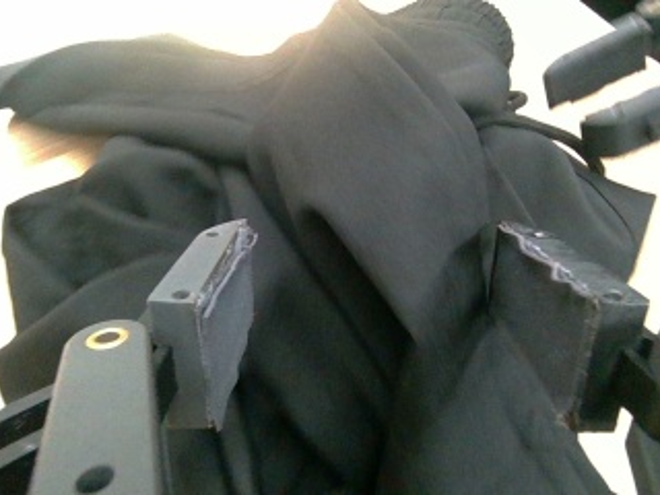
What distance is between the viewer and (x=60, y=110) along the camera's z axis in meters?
0.225

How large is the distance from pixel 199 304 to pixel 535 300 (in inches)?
2.56

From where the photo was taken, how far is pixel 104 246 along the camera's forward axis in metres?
0.193

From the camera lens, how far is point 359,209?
0.130 metres

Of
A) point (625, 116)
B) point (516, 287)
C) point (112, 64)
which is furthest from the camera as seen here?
point (112, 64)

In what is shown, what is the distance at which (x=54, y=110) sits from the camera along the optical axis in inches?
8.86

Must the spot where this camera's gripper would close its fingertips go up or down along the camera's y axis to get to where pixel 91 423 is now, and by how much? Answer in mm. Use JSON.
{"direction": "down", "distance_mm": 20}

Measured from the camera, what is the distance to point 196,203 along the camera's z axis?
0.195m

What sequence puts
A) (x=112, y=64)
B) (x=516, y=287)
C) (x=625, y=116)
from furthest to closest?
(x=112, y=64)
(x=625, y=116)
(x=516, y=287)

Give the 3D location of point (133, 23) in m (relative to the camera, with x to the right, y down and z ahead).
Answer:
(-0.116, -0.131, 0.261)

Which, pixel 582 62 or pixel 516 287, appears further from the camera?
pixel 582 62

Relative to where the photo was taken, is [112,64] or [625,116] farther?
[112,64]

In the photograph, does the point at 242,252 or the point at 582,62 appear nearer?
the point at 242,252

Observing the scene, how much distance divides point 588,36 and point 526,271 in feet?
1.381

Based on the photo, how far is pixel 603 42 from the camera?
0.177m

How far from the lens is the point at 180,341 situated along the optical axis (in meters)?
0.078

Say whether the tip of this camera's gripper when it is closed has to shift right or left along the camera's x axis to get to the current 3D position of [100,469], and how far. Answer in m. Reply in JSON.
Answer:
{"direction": "left", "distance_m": 0.035}

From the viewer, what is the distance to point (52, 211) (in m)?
0.198

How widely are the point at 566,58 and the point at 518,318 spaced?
0.444 ft

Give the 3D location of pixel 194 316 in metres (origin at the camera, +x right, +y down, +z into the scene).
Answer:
(-0.023, 0.012, 0.077)

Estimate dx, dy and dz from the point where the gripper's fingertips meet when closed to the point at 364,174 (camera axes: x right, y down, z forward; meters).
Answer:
(0.001, -0.024, 0.023)

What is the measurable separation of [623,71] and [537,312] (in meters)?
0.151

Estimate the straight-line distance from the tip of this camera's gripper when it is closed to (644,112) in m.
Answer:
0.114

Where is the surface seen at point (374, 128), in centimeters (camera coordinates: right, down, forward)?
(1.4, -3.7, 13.9)

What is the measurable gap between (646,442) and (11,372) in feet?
0.646

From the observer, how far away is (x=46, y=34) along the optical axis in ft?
0.795

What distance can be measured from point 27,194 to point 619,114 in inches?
9.39
